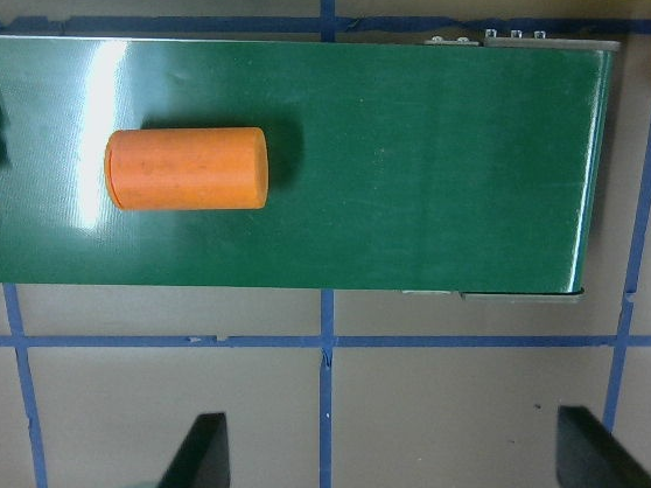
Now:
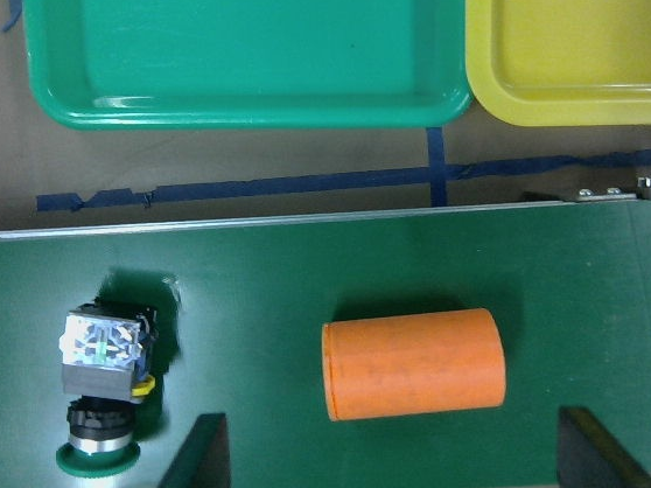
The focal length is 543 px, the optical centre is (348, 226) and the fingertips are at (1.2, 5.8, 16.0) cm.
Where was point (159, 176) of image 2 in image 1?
[73, 7]
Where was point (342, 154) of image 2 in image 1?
out of view
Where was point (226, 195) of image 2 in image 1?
[134, 29]
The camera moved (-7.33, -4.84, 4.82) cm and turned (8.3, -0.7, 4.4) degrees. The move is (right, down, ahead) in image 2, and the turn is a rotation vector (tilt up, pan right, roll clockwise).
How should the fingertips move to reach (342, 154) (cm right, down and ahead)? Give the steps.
Match in image 1: out of view, so can't triangulate
Depth by eye ≈ 33.4 cm
Right of the camera = (x − centre x) × depth / focal length = (342 − 348) × 33.4 / 543 = -0.4 cm
Down from the camera = (y − centre y) × depth / focal length = (154 − 226) × 33.4 / 543 = -4.4 cm
From the fingertips = (right, down, depth) − fingertips = (-0.4, -4.4, 33.4) − (1.2, 5.8, 16.0) = (-1.6, -10.2, 17.4) cm
Between the fingers? no
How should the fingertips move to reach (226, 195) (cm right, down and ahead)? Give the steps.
Match in image 1: (134, 29)
Lens distortion: small
Without the rotation = (134, 29) rotated by (-8.3, 0.7, -4.4) degrees = (139, 130)
Disparity in x = 139 − 226 = -87 px
Pixels from centre = 139 − 348 = -209 px
Depth = (focal length × move right − pixels from centre × move ahead) / disparity = (543 × (-7.33) − (-209) × 4.82) / (-87) = (-3980.19 − (-1007.38)) / (-87) = -2972.81 / (-87) = 34.2 cm
Right of the camera = (x − centre x) × depth / focal length = (226 − 348) × 34.2 / 543 = -7.7 cm
Down from the camera = (y − centre y) × depth / focal length = (195 − 226) × 34.2 / 543 = -2.0 cm
From the fingertips = (right, down, depth) − fingertips = (-7.7, -2.0, 34.2) − (1.2, 5.8, 16.0) = (-8.9, -7.8, 18.2) cm
Between the fingers? no
